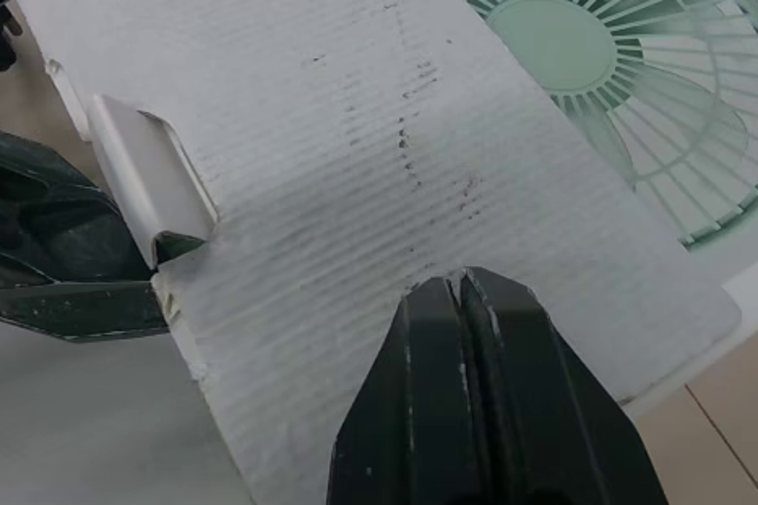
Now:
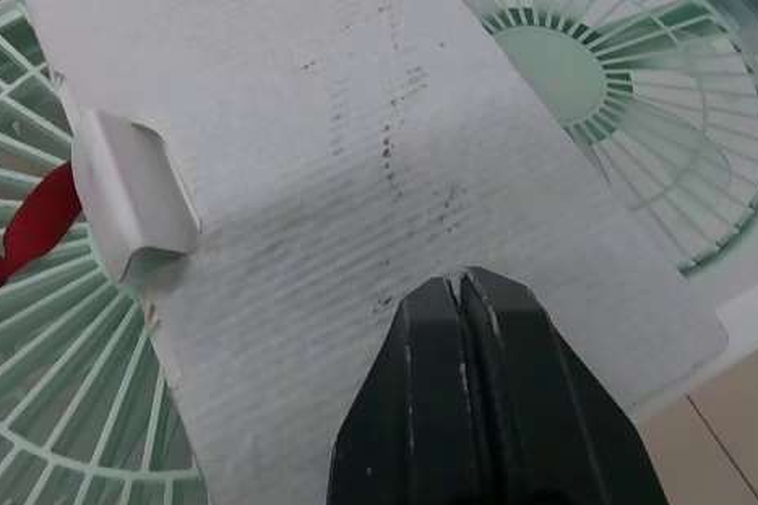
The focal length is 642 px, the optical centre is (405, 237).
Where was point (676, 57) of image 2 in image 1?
[683, 21]
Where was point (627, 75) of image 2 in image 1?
[636, 41]
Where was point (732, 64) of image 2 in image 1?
[740, 25]
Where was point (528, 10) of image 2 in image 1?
out of view
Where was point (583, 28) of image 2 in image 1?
out of view
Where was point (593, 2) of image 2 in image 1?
out of view
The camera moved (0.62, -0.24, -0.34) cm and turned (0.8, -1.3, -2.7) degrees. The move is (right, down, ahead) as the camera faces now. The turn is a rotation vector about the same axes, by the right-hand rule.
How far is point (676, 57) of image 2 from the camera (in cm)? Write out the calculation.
In image 1: (683, 21)
Lens distortion: small
Without the rotation = (683, 21) rotated by (-0.8, 1.3, 2.7) degrees = (709, 42)
Disparity in x = 709 − 676 = 33 px
Pixels from centre = 709 − 405 = 304 px
Depth = (focal length × move right − pixels from centre × move ahead) ÷ disparity = (642 × 0.62 − 304 × (-0.34)) ÷ 33 = (398.04 − (-103.36)) ÷ 33 = 501.4 ÷ 33 = 15.2 cm
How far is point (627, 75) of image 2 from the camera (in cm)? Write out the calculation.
In image 1: (636, 41)
Lens distortion: small
Without the rotation = (636, 41) rotated by (-0.8, 1.3, 2.7) degrees = (660, 61)
Disparity in x = 660 − 627 = 33 px
Pixels from centre = 660 − 405 = 255 px
Depth = (focal length × move right − pixels from centre × move ahead) ÷ disparity = (642 × 0.62 − 255 × (-0.34)) ÷ 33 = (398.04 − (-86.7)) ÷ 33 = 484.74 ÷ 33 = 14.7 cm
